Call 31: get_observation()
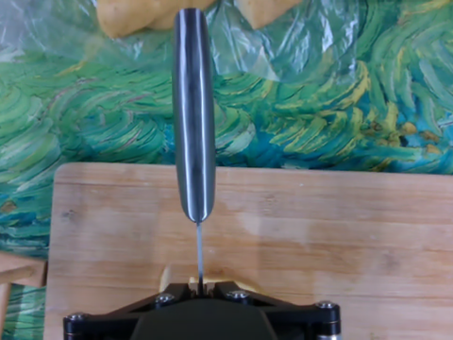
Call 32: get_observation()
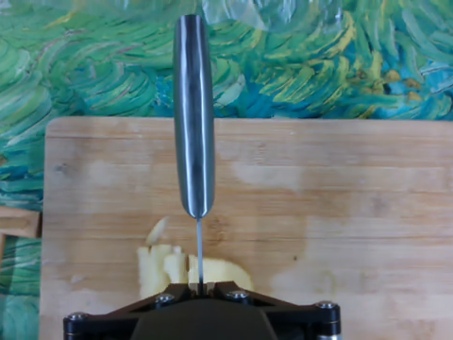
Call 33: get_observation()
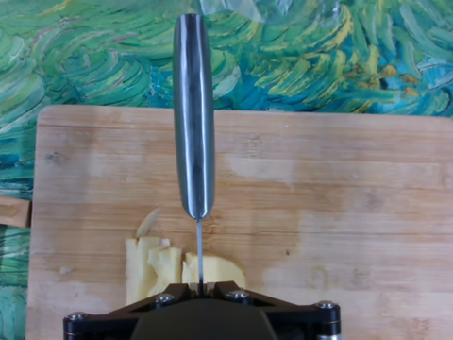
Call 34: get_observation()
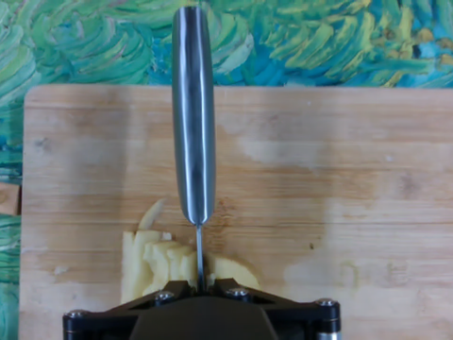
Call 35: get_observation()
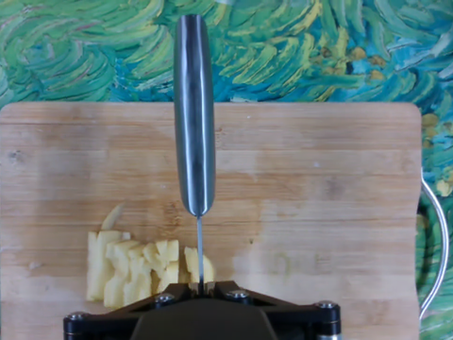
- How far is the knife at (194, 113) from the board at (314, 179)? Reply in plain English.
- The estimated distance from the board at (314, 179) to the knife at (194, 113) is 206 mm.
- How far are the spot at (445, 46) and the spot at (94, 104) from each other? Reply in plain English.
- distance from the spot at (445, 46) to the spot at (94, 104) is roughly 292 mm
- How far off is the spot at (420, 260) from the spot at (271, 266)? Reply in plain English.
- The 3D distance between the spot at (271, 266) and the spot at (420, 260) comes to 127 mm.
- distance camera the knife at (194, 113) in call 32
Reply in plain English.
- The camera depth at the knife at (194, 113) in call 32 is 174 mm.
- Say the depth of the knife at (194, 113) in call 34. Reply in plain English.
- The distance from the camera to the knife at (194, 113) in call 34 is 171 mm.
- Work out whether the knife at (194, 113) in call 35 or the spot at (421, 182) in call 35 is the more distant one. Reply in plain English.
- Looking at the knife at (194, 113) in call 35 and the spot at (421, 182) in call 35, the one further back is the spot at (421, 182) in call 35.
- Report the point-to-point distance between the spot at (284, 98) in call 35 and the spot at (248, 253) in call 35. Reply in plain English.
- The segment joining the spot at (284, 98) in call 35 and the spot at (248, 253) in call 35 has a length of 131 mm.
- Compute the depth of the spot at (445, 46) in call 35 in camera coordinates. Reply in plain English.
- From the lens, the spot at (445, 46) in call 35 is about 366 mm away.
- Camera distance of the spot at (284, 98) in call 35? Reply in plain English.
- The z-distance from the camera to the spot at (284, 98) in call 35 is 359 mm.
